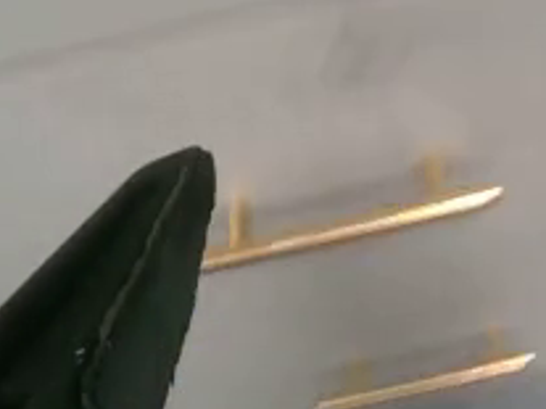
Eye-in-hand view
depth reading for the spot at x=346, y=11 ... 334 mm
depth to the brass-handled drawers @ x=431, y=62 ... 363 mm
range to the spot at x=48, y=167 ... 399 mm
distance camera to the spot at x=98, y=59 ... 346 mm
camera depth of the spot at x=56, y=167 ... 400 mm
